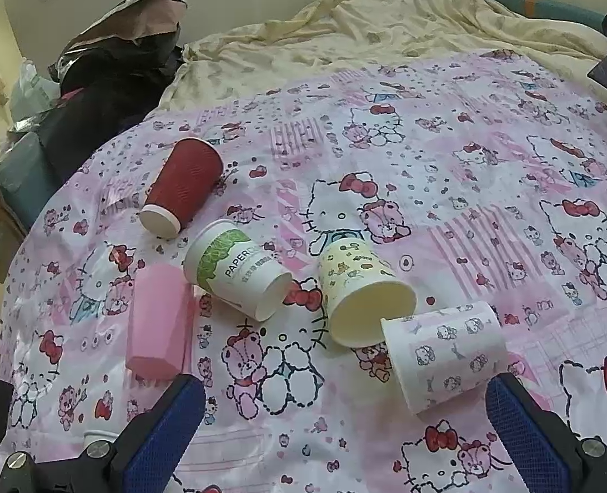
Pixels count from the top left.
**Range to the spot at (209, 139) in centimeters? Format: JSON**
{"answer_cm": 63}

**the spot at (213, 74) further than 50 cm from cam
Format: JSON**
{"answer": true}

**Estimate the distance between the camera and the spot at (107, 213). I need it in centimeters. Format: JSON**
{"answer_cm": 52}

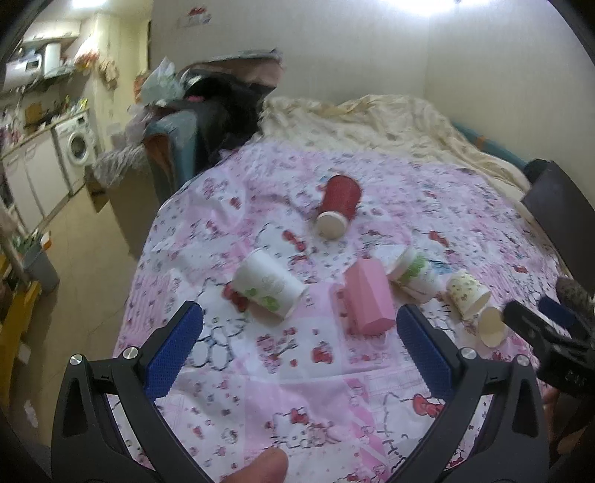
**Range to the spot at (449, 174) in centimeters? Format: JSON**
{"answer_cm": 81}

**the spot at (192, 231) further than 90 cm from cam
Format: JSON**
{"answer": false}

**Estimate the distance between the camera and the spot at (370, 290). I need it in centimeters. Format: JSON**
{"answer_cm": 29}

